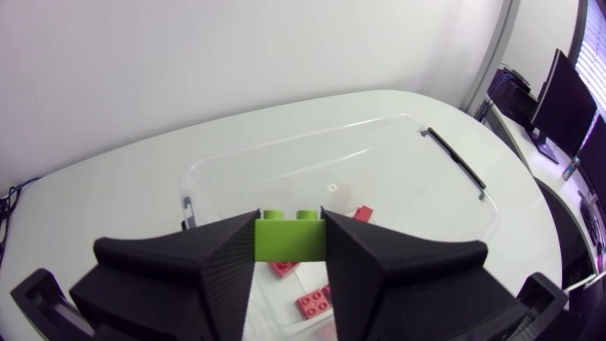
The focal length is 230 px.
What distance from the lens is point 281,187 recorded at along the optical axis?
235 millimetres

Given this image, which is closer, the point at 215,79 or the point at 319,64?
the point at 215,79

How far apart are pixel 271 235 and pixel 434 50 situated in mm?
984

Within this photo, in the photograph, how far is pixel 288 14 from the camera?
0.39 m

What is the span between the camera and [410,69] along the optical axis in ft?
2.41

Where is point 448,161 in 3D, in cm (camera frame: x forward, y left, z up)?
(23.1, -17.5, 0.8)

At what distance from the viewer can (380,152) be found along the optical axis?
0.942 feet

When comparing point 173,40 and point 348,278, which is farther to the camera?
point 173,40

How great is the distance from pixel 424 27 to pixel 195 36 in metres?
0.73

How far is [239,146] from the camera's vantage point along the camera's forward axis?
17.11 inches

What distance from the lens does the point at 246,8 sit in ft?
1.10

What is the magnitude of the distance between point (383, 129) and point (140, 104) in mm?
450

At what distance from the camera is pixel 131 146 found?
0.39 metres

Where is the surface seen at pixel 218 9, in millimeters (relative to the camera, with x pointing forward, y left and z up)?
(312, 150, 289)

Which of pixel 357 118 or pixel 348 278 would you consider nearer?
pixel 348 278

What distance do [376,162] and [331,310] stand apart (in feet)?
0.69

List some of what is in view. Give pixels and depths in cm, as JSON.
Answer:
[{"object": "container", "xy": [409, 173], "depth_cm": 28.8}]

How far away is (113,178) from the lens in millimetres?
331
